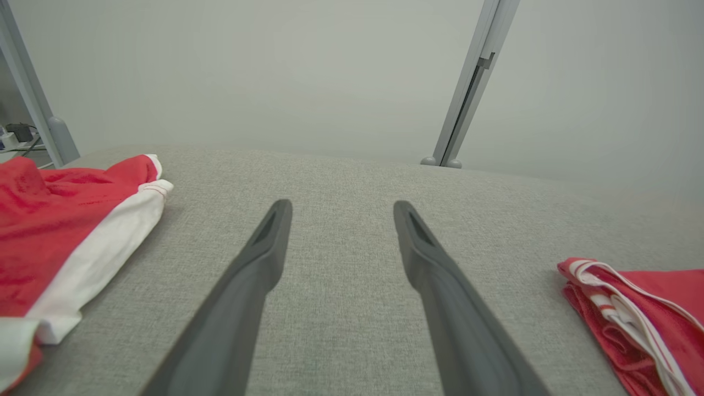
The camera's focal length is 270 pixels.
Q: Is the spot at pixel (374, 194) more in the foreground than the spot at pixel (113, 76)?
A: yes
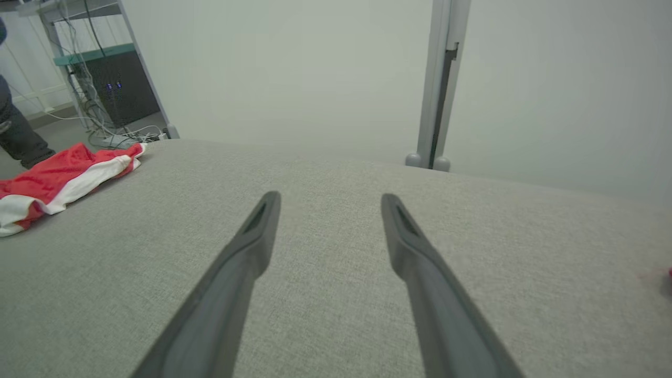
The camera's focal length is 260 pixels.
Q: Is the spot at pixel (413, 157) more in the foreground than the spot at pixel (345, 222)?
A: no
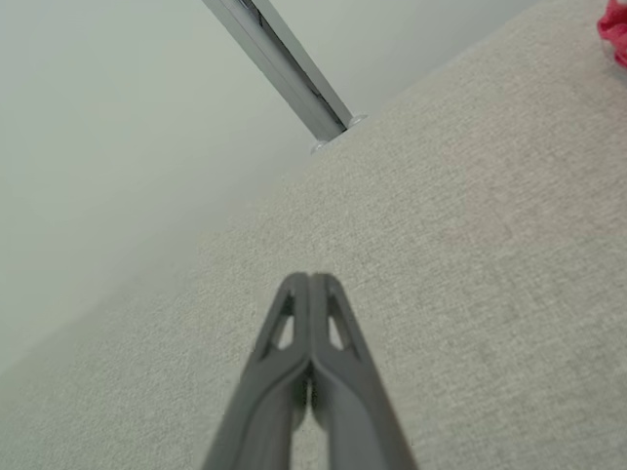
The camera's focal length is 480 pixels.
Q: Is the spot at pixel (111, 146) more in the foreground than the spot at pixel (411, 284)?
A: no
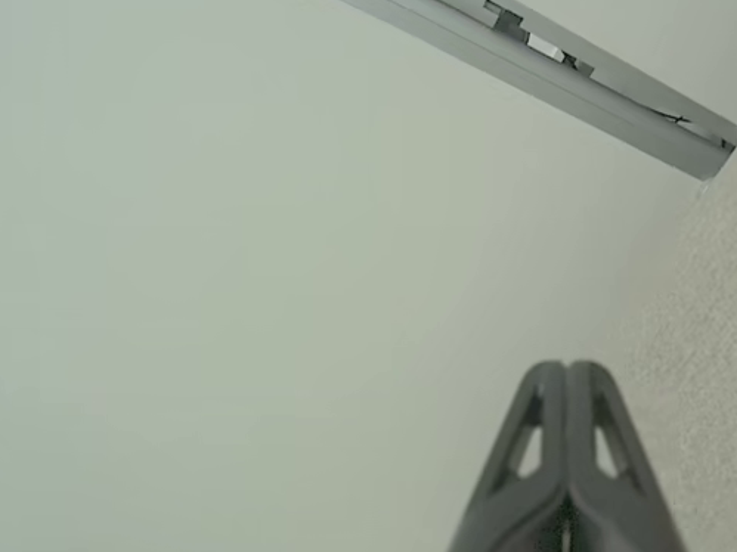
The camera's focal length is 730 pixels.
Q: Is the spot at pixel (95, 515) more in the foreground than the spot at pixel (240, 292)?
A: no
